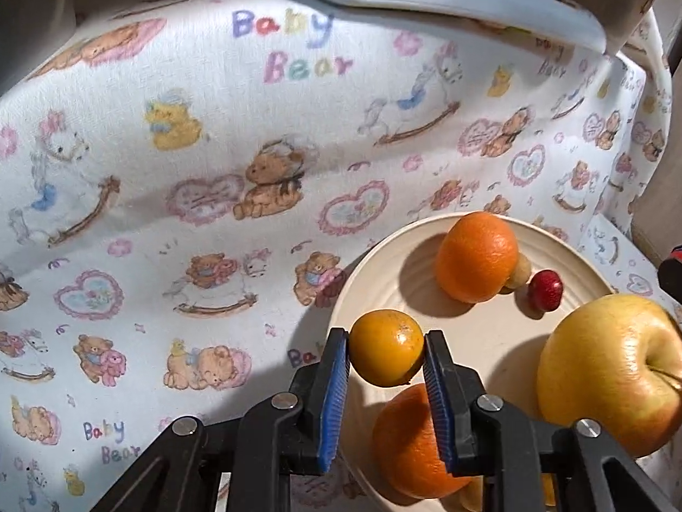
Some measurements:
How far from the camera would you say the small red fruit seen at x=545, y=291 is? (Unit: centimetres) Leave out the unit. 18.5
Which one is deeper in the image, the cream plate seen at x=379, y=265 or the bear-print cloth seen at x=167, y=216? cream plate
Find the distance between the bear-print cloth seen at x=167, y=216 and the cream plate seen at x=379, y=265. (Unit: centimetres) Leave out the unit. 10.8
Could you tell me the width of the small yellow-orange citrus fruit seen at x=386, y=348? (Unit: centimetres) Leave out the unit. 2.5
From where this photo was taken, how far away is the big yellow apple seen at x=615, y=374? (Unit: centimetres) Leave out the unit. 10.4
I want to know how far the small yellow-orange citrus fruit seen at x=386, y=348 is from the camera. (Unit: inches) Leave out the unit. 4.1
